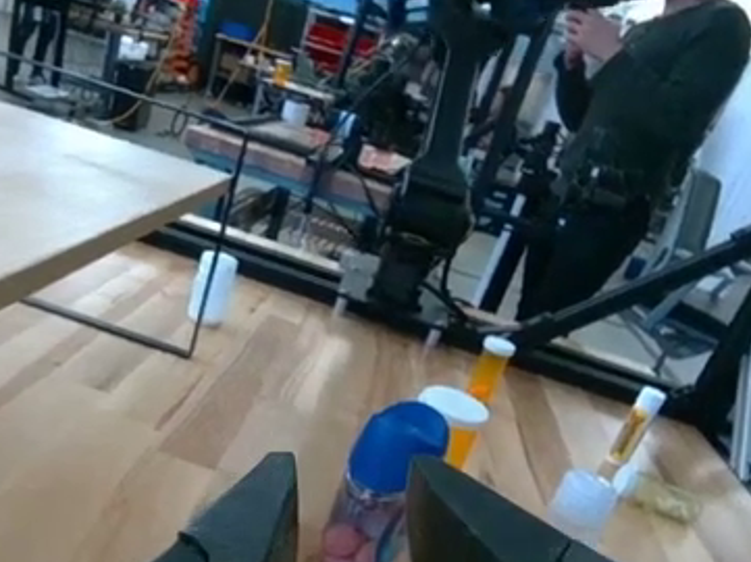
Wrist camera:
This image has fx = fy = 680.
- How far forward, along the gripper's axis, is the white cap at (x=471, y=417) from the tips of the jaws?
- 29.5 cm
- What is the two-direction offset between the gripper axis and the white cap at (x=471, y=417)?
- 9.6 cm right and 11.8 cm down
